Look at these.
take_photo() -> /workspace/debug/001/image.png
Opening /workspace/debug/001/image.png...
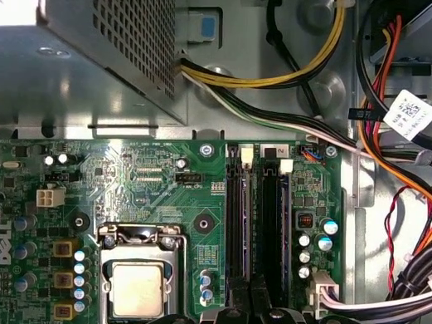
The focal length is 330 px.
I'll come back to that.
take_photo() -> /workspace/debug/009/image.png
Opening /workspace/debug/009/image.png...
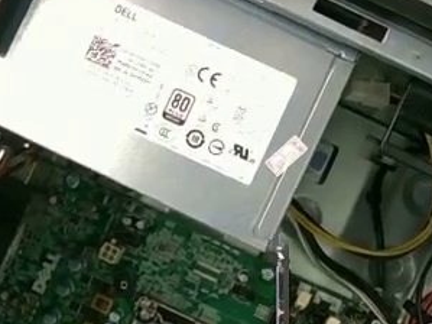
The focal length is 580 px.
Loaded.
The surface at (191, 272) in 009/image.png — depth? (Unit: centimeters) 34.5 cm.
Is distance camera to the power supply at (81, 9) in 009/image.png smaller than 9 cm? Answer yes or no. No.
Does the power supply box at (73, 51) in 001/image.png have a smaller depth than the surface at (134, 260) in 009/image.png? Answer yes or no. Yes.
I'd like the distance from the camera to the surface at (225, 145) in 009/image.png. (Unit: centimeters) 21.0 cm.
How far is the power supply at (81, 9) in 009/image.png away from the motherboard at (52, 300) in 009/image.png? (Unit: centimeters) 19.6 cm.
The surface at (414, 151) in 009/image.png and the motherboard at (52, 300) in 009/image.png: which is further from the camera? The motherboard at (52, 300) in 009/image.png.
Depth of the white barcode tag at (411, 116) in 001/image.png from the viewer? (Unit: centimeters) 10.9 cm.
